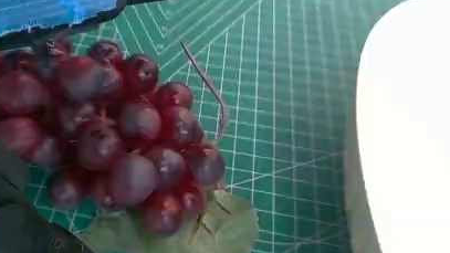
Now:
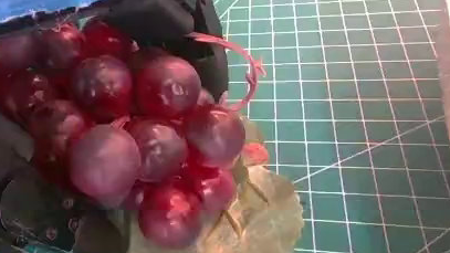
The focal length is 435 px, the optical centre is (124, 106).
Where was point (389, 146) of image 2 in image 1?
[307, 166]
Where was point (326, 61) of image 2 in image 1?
[275, 99]
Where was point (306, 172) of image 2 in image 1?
[252, 176]
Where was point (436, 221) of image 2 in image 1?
[327, 218]
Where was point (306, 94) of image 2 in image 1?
[258, 121]
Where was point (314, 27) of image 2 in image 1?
[270, 71]
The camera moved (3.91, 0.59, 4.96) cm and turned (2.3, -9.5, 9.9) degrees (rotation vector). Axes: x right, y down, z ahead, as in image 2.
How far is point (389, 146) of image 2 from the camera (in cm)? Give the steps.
Same point in image 1: (307, 166)
Lens distortion: small
Without the rotation = (307, 166) rotated by (-2.3, 9.5, -9.9) degrees = (410, 148)
Parallax in x = 410 - 389 = 21 px
Pixels from centre = 410 - 124 = 286 px
Depth = (focal length × move right - pixels from centre × move ahead) / parallax = (435 × 3.91 - 286 × 4.96) / 21 = (1700.85 - 1418.56) / 21 = 282.29 / 21 = 13.4 cm
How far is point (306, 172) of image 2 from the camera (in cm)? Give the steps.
Same point in image 1: (252, 176)
Lens distortion: small
Without the rotation = (252, 176) rotated by (-2.3, 9.5, -9.9) degrees = (349, 168)
Parallax in x = 349 - 306 = 43 px
Pixels from centre = 349 - 124 = 225 px
Depth = (focal length × move right - pixels from centre × move ahead) / parallax = (435 × 3.91 - 225 × 4.96) / 43 = (1700.85 - 1116) / 43 = 584.85 / 43 = 13.6 cm
